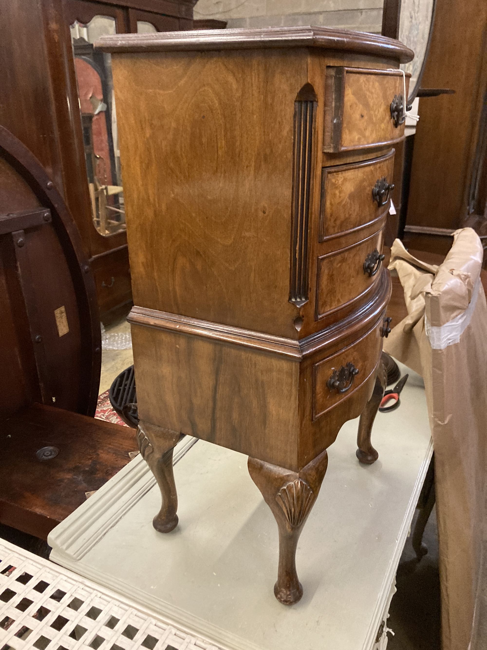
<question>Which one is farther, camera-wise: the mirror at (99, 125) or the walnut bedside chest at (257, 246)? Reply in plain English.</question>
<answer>The mirror, I'd say.</answer>
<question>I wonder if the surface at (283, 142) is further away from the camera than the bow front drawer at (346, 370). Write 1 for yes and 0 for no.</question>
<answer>0</answer>
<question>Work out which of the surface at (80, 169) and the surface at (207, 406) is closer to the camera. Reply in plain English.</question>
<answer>The surface at (207, 406) is nearer.</answer>
